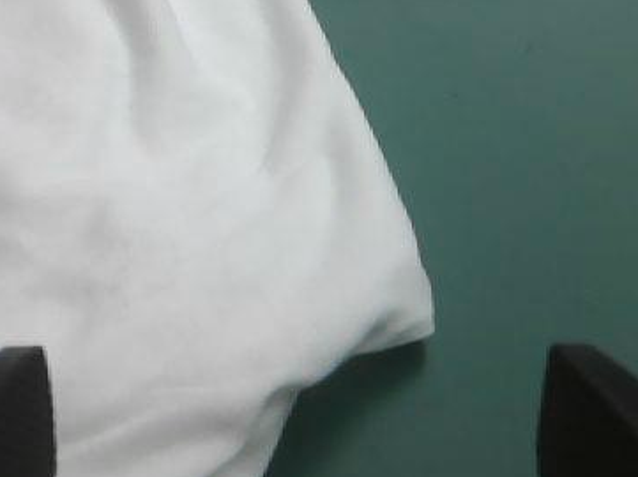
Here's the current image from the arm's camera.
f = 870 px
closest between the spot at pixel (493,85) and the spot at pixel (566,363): the spot at pixel (566,363)
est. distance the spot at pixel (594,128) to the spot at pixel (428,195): 7.9 centimeters
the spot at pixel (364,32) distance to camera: 36.1 centimeters
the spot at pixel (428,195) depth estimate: 30.1 centimeters
